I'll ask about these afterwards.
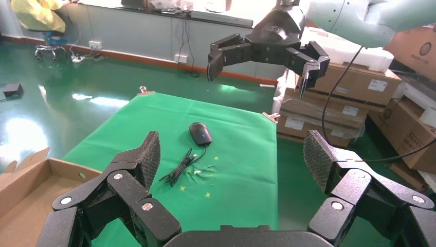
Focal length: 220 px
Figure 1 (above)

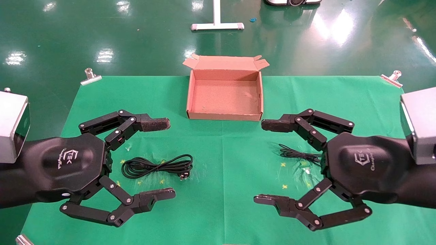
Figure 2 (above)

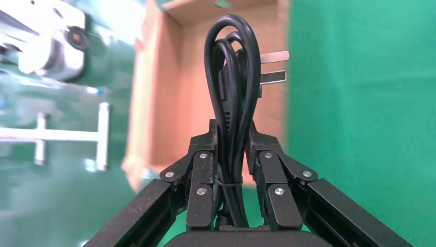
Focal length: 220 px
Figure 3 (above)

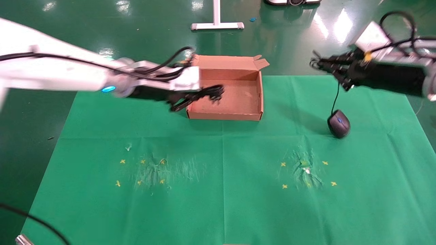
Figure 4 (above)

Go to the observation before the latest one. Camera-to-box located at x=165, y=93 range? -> 0.313 meters.
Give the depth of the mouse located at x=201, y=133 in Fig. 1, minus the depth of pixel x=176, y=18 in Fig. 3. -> 0.382 meters.
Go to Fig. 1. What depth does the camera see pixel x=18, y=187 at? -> 0.472 meters.
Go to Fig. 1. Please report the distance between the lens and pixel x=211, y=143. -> 0.700 meters.
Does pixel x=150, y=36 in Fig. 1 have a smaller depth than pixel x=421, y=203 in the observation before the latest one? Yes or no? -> No.
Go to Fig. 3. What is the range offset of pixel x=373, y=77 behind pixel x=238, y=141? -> 0.074 meters.
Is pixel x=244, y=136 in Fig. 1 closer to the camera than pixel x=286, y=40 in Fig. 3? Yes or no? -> No.
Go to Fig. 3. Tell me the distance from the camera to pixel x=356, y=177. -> 0.218 meters.
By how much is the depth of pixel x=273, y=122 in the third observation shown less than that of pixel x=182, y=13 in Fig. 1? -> 2.321 meters.
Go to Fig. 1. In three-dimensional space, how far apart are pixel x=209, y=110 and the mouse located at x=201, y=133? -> 0.181 meters.
